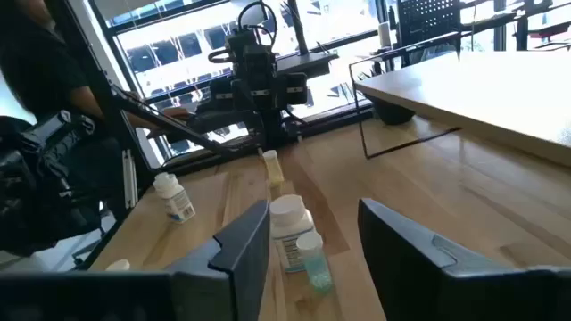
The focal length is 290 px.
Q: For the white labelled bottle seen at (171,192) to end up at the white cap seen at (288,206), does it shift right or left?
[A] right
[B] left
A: A
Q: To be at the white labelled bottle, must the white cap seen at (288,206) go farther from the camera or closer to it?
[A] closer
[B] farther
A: B
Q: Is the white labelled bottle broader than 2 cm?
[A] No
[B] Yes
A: B
